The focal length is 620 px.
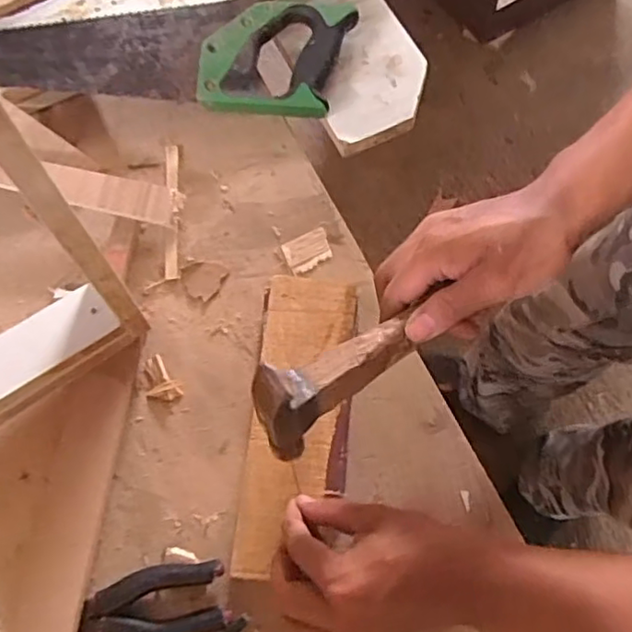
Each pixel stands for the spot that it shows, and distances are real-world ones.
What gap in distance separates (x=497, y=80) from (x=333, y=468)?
1388 millimetres

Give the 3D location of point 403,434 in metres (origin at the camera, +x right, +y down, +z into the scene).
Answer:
(0.068, 0.093, 0.486)

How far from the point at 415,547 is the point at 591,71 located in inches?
63.86

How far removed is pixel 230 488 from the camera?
1.571 ft

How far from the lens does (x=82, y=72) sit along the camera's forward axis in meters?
0.590

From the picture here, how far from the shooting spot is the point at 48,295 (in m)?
0.550

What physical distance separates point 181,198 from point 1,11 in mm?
305

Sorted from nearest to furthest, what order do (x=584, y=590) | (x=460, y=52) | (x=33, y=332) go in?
1. (x=584, y=590)
2. (x=33, y=332)
3. (x=460, y=52)

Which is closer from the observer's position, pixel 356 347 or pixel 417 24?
pixel 356 347

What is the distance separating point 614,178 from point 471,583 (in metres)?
0.254

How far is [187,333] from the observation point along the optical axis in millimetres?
526

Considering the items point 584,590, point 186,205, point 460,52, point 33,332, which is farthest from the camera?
point 460,52

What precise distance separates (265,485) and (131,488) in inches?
4.32

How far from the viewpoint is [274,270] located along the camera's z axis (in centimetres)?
54.3

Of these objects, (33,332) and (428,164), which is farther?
(428,164)

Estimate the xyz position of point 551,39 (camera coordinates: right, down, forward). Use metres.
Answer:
(0.592, -0.697, 1.560)

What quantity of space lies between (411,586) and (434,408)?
0.158 metres

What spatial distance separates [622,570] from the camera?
0.344 meters

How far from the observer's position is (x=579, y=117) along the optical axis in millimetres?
1700

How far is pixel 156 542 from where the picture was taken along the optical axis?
468 millimetres

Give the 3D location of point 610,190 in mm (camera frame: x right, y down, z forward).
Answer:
(175, -75, 369)

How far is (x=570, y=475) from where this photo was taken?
940mm
